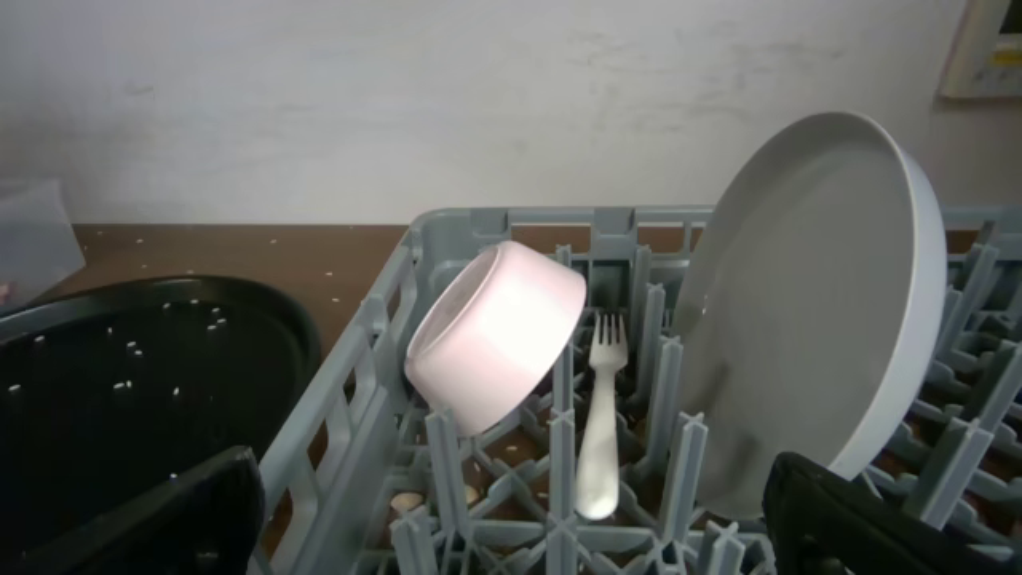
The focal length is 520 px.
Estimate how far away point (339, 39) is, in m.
0.557
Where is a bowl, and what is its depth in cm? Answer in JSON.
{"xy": [491, 334], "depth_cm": 25.3}
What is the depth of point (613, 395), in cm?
31.8
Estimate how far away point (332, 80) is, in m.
0.580
